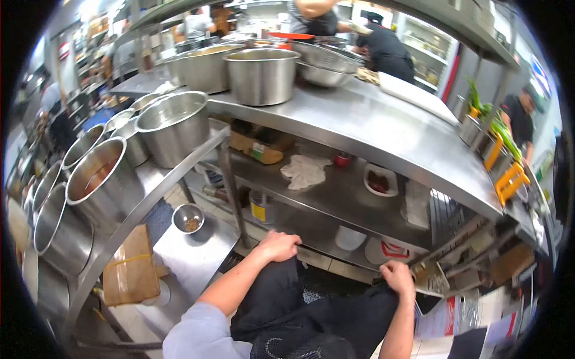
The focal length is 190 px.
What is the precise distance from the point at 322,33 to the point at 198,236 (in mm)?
1426

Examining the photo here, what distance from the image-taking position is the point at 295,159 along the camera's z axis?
0.731 m

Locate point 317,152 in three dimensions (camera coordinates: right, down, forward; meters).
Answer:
(0.127, -0.110, 0.772)

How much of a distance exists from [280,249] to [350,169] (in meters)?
0.444

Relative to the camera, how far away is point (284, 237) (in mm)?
480

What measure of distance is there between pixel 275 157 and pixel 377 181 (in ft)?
1.369

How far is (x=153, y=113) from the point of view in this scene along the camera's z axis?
0.319 m

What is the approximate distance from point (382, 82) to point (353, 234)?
68.4 centimetres

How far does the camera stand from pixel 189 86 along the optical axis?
0.426m

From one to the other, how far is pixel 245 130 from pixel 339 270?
883 millimetres

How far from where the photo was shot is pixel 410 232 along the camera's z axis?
544mm

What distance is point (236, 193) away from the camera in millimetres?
612

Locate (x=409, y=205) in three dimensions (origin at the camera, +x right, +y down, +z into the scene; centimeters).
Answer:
(47.6, 10.7, 59.7)

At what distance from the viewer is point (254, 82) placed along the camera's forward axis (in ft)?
1.208

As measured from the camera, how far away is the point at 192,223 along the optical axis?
0.819 metres

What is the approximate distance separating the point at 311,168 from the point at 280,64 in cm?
42.9

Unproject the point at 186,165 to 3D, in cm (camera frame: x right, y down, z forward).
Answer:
(-20.3, -2.5, 33.4)

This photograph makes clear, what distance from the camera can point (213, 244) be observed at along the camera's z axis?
0.791 m
